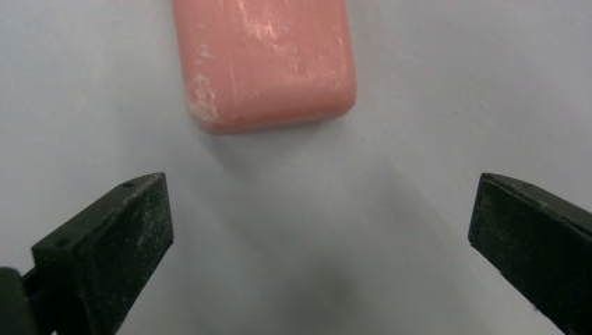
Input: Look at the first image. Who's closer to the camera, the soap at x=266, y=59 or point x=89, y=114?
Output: the soap at x=266, y=59
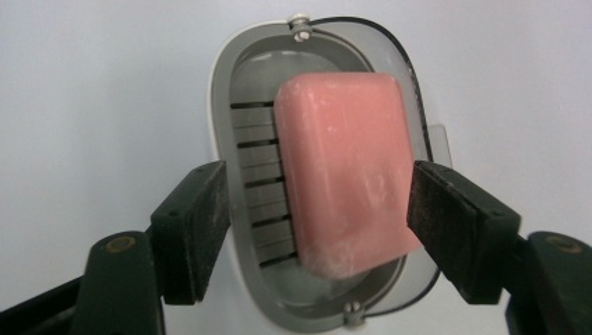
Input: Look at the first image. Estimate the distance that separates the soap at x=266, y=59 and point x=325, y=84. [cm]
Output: about 1.9cm
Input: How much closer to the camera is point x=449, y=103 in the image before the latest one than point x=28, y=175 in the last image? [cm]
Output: 4.7cm
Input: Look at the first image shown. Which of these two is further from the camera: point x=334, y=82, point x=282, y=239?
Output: point x=282, y=239
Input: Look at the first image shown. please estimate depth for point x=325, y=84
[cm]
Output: about 8.9cm
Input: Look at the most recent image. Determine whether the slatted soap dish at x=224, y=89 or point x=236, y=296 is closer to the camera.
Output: the slatted soap dish at x=224, y=89
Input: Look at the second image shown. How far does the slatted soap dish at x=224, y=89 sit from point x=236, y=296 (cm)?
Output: about 11.4cm
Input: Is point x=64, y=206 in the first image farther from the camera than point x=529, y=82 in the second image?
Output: no
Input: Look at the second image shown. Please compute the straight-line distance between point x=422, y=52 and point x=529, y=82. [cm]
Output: about 6.6cm
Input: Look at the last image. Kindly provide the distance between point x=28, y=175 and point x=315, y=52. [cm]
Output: about 17.1cm
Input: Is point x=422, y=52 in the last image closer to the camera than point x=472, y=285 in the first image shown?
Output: no
